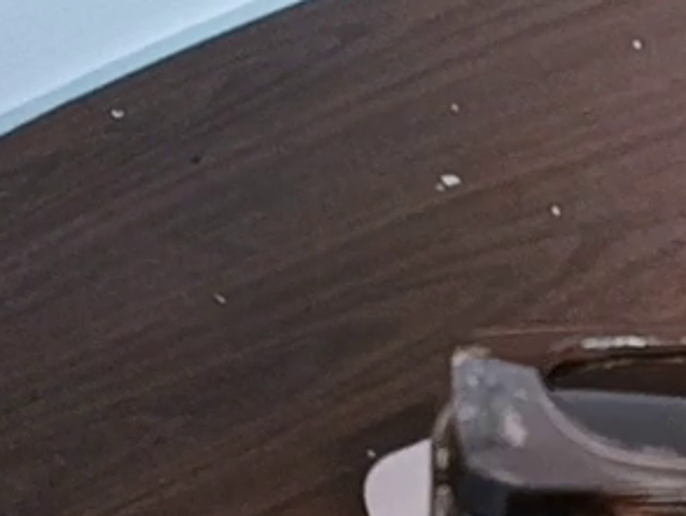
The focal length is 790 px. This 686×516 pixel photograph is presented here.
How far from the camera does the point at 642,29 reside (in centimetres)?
41.4

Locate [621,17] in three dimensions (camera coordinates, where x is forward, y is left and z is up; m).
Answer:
(0.423, -0.160, 0.141)

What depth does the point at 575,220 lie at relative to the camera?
1.188 ft

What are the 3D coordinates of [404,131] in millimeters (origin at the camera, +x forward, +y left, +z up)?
(410, -32, 66)

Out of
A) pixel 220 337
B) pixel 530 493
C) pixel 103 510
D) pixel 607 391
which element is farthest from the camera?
pixel 220 337

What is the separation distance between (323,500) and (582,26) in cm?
29.6

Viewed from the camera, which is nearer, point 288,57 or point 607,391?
point 607,391

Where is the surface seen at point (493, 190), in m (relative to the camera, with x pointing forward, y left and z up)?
(0.381, -0.074, 0.033)

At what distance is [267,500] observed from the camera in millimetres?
326

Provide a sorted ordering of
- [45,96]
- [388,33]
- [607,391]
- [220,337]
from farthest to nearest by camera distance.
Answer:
[45,96] → [388,33] → [220,337] → [607,391]

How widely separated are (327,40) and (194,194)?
0.125 m

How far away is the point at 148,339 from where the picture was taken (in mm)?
381

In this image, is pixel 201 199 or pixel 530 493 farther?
pixel 201 199

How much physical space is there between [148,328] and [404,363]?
0.431 ft

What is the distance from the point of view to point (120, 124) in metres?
0.462

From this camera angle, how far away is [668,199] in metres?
0.357

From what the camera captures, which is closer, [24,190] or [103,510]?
[103,510]

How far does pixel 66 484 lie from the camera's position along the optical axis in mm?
350

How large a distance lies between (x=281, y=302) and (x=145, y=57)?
0.215 metres

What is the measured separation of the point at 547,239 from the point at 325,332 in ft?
0.369

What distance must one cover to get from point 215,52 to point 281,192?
125 millimetres

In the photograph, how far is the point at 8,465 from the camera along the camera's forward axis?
14.26 inches

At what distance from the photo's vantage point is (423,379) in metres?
0.339
